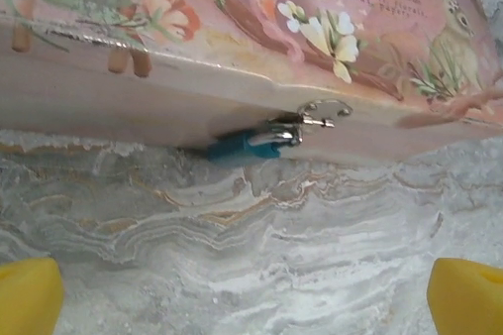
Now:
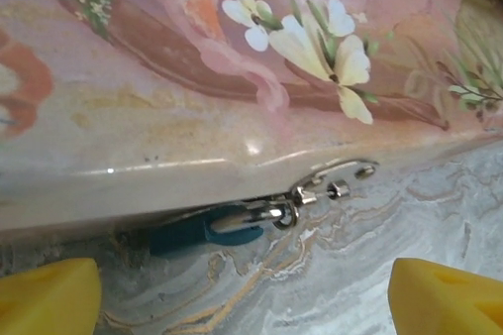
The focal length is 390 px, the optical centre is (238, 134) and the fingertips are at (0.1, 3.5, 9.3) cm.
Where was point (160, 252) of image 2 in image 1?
[212, 156]
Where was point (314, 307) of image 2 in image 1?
[303, 233]
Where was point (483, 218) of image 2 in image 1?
[457, 214]
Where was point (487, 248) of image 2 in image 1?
[455, 237]
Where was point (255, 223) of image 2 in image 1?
[275, 139]
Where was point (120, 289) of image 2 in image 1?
[175, 181]
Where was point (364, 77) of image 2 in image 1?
[352, 59]
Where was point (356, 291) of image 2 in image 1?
[337, 233]
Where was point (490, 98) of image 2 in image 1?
[442, 93]
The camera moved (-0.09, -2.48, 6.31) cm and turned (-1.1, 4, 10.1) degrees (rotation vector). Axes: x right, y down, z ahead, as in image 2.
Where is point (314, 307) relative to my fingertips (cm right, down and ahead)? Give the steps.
Same point in image 1: (303, 233)
Lens distortion: small
Corrected for the turn = (303, 233) rotated by (1.1, -4, -10.1) degrees = (291, 214)
Parallax in y = 214 - 307 = -93 px
Pixels from centre = 214 - 134 = 80 px
Depth = (focal length · move down - pixels from centre · move ahead) / parallax = (390 · (-2.48) - 80 · 6.31) / (-93) = (-967.2 - 504.8) / (-93) = -1472 / (-93) = 15.8 cm
Right of the camera = (x - centre x) · depth / focal length = (314 - 238) · 15.8 / 390 = 3.1 cm
Down from the camera = (y - centre y) · depth / focal length = (307 - 134) · 15.8 / 390 = 7.0 cm
From the fingertips = (right, down, depth) - fingertips = (3.1, 7.0, 15.8) - (0.1, 3.5, 9.3) = (3.0, 3.5, 6.5) cm
Would the fingertips close on that exact spot? no
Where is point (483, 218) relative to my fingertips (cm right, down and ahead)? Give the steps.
Same point in image 1: (457, 214)
Lens distortion: small
Corrected for the turn = (457, 214) rotated by (1.1, -4, -10.1) degrees = (431, 168)
Parallax in x = 431 - 483 = -52 px
Pixels from centre = 431 - 238 = 193 px
Depth = (focal length · move right - pixels from centre · move ahead) / parallax = (390 · (-0.09) - 193 · 6.31) / (-52) = (-35.1 - 1217.83) / (-52) = -1252.93 / (-52) = 24.1 cm
Right of the camera ≈ 15.3 cm
Down from the camera ≈ 5.3 cm
From the fingertips = (right, down, depth) - fingertips = (15.3, 5.3, 24.1) - (0.1, 3.5, 9.3) = (15.2, 1.8, 14.8) cm
Would the fingertips close on that exact spot? no
